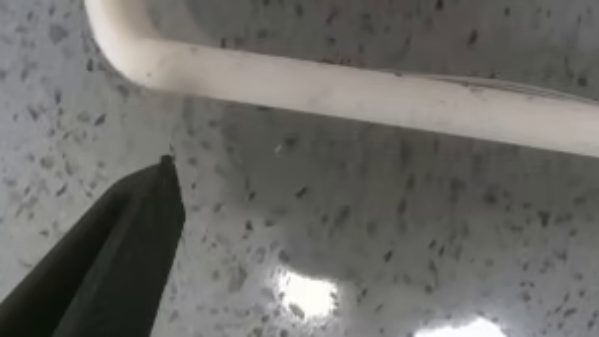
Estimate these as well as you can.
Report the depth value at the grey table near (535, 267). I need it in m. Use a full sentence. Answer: Measured from the camera, the grey table near (535, 267) is 0.157 m away.
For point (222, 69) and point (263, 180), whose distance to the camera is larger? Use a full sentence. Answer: Of point (222, 69) and point (263, 180), the one with the larger depth is point (263, 180).
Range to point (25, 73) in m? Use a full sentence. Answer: The photo places point (25, 73) at a depth of 0.172 m.
